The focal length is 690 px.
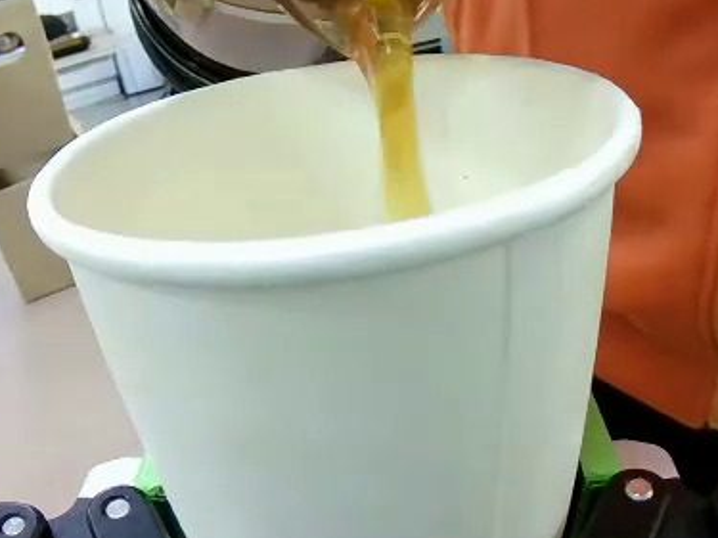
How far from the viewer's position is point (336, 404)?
72 mm

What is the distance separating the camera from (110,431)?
0.346 meters

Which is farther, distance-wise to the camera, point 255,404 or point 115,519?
point 115,519

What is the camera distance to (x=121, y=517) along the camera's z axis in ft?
0.318

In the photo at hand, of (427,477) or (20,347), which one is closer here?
(427,477)

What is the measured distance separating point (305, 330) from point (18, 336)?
456mm

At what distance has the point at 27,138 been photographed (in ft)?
1.793

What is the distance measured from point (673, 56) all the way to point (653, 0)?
0.073ft

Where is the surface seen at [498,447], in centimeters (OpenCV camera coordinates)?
(1.7, 2.1, 8.0)

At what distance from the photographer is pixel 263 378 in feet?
0.231

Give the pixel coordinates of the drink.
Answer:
[389,123]

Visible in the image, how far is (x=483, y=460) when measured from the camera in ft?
0.264

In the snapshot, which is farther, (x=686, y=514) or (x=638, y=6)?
(x=638, y=6)

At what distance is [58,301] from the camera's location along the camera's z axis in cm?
49.6

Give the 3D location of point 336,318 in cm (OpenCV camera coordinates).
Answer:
(-0.2, 0.5, 6.6)

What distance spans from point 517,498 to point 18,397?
14.95 inches

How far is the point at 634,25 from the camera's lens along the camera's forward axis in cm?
24.5
